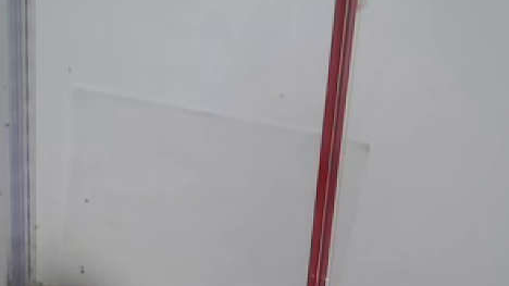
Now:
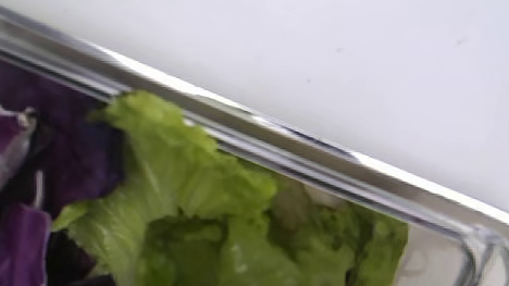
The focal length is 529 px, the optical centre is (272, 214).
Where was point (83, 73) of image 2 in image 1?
out of view
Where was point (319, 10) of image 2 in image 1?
out of view
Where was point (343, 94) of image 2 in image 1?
out of view
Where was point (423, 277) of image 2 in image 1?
out of view
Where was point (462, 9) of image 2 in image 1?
out of view
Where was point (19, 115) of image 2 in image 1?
out of view
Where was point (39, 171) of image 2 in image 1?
out of view
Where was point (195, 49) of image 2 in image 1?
out of view
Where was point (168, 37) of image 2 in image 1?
out of view
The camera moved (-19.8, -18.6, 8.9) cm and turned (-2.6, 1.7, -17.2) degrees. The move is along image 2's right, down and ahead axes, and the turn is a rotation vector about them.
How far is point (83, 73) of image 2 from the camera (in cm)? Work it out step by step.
In image 1: out of view, so can't triangulate
Depth by eye ≈ 15.0 cm
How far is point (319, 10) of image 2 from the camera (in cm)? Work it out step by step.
In image 1: out of view, so can't triangulate
Depth by eye ≈ 15.8 cm
